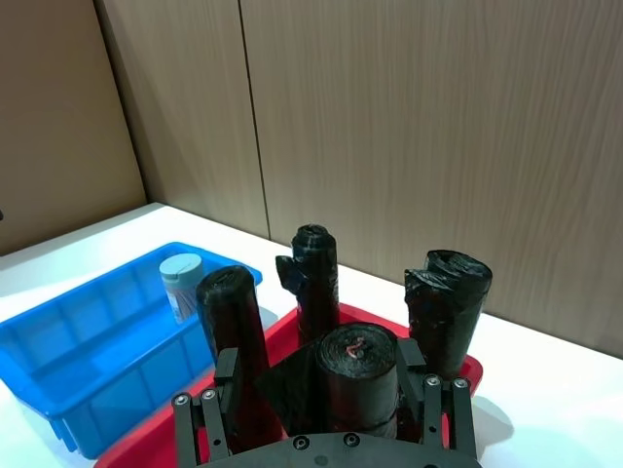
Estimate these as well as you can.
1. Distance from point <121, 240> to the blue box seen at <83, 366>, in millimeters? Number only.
362
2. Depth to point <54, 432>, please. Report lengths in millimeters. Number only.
356
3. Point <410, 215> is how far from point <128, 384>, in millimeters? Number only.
360
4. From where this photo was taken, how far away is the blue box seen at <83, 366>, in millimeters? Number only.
429
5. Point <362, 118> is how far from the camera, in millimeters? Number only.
477
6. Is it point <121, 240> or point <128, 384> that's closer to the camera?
point <128, 384>
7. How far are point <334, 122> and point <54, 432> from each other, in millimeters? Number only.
456
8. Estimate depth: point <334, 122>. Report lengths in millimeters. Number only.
506
